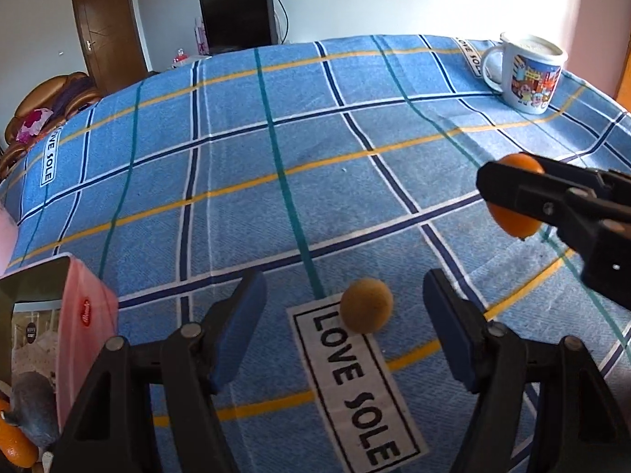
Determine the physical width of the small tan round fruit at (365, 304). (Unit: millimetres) About 25 millimetres.
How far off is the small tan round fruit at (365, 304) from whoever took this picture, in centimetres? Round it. About 12 centimetres.
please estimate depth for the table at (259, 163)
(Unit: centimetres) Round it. About 23 centimetres.
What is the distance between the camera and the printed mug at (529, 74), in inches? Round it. About 11 inches.
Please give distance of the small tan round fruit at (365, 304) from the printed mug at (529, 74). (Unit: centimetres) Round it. About 34 centimetres.
